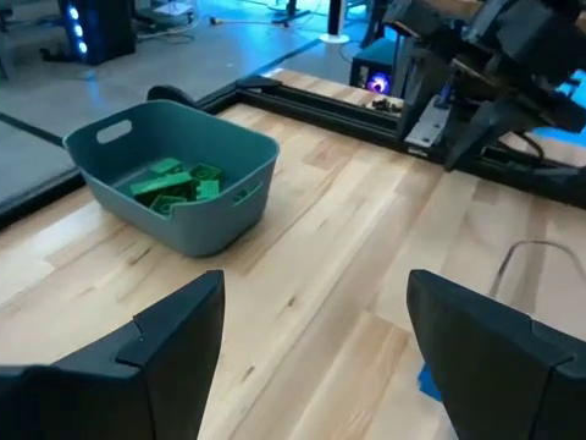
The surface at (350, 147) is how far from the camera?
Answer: ~60.0 centimetres
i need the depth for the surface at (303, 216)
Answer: ~46.0 centimetres
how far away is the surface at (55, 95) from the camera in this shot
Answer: ~293.0 centimetres
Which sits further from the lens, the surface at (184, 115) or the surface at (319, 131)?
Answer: The surface at (319, 131)
